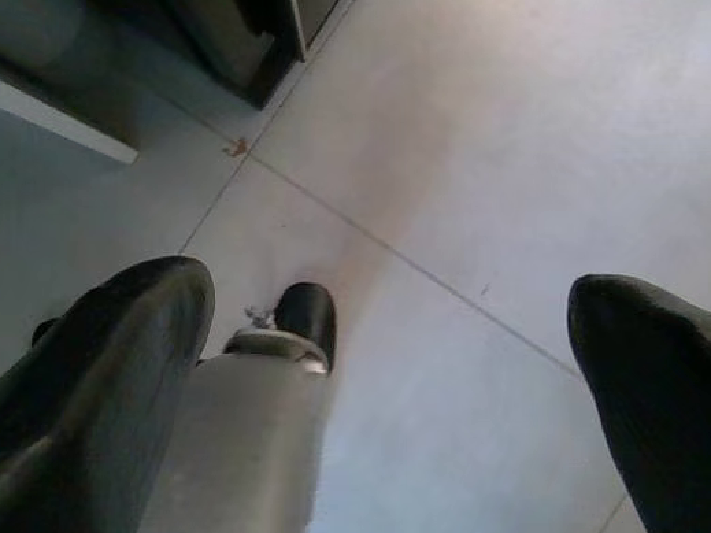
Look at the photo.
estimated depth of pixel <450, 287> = 25.1 inches.
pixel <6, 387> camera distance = 2.4 inches.
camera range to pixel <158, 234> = 25.0 inches.
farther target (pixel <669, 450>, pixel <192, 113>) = Pixel <192, 113>.
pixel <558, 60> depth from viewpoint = 25.3 inches.
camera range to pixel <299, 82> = 25.2 inches.
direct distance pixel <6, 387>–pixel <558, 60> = 27.3 inches.
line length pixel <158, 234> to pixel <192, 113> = 5.8 inches.
